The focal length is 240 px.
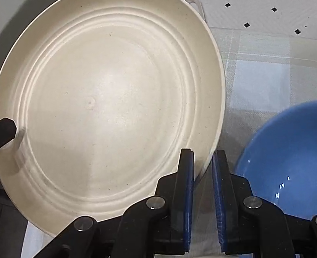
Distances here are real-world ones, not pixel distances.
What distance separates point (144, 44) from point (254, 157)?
0.436 feet

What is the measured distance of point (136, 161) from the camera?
0.17m

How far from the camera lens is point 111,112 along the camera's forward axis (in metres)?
0.18

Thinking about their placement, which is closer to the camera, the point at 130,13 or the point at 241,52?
the point at 130,13

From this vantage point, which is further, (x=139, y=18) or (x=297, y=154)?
(x=297, y=154)

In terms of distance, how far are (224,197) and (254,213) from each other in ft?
0.05

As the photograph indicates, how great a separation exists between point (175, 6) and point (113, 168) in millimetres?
125

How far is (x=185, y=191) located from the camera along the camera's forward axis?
0.290 feet

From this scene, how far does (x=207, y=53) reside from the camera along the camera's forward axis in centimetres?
14.6

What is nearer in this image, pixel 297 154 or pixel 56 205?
pixel 56 205

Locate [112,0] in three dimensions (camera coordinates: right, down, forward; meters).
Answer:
(-0.042, -0.103, 0.171)

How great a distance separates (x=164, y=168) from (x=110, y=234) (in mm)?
86

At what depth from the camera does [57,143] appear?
17.8 cm

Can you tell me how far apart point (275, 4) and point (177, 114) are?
1025 millimetres

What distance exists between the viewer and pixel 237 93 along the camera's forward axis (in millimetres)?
311

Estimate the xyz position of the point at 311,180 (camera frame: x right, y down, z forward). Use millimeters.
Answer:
(165, 62, 218)

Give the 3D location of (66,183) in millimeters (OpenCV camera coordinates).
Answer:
(-73, 43, 171)

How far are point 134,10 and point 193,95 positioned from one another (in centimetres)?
8.6

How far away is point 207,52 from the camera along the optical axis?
14.5 cm

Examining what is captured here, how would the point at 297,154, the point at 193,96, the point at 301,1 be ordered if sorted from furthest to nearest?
the point at 301,1 → the point at 297,154 → the point at 193,96

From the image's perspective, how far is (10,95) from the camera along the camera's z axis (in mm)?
178

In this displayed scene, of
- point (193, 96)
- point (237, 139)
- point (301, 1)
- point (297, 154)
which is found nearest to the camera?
point (193, 96)

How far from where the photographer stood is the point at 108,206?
6.27 inches
